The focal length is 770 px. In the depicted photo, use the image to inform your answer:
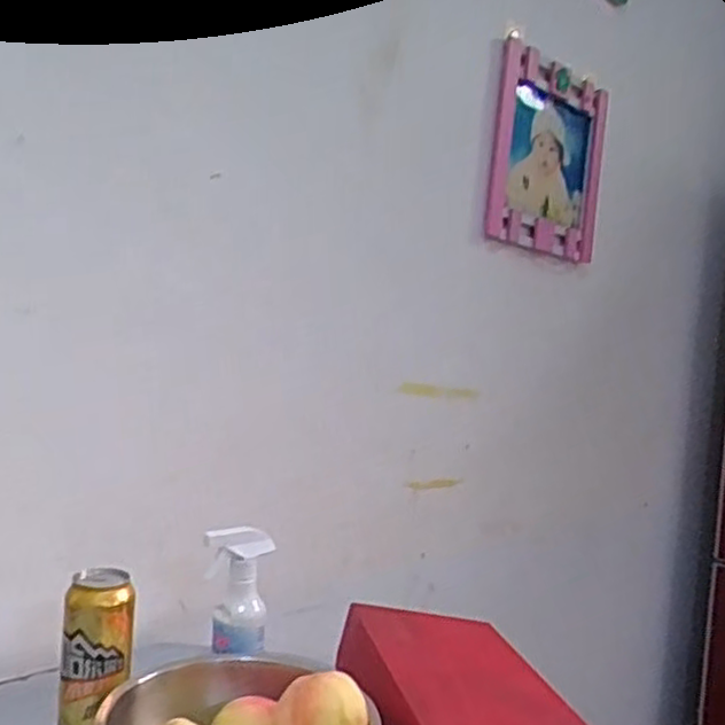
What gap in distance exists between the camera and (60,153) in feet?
2.93

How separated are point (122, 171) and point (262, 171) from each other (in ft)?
0.72

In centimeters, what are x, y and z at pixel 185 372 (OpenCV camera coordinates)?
(-24.8, 1.4, 107.9)

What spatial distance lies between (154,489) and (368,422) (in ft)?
1.27

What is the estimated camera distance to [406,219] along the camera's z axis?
50.78 inches

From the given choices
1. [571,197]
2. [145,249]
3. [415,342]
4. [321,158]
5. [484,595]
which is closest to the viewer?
[145,249]

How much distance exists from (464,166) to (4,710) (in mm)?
1041

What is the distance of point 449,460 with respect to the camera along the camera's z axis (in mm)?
1431

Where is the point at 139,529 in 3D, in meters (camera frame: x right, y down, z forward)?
(-0.297, 0.222, 1.030)

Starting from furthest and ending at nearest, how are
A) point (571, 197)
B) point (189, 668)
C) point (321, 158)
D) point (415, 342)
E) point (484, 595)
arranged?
point (484, 595) → point (571, 197) → point (415, 342) → point (321, 158) → point (189, 668)

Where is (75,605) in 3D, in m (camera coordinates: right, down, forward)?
(-0.273, 0.231, 0.735)

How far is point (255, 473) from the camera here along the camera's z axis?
1164 millimetres

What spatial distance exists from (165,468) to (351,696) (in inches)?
19.52

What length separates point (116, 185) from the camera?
3.124 ft

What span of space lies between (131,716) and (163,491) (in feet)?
1.41

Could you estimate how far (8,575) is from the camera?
89.7 cm

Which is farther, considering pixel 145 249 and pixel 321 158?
pixel 321 158

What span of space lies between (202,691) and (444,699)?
22.4 cm

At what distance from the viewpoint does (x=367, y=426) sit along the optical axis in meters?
1.29

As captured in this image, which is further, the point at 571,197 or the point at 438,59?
the point at 571,197

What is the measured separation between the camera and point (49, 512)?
941mm

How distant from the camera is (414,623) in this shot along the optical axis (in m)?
0.90
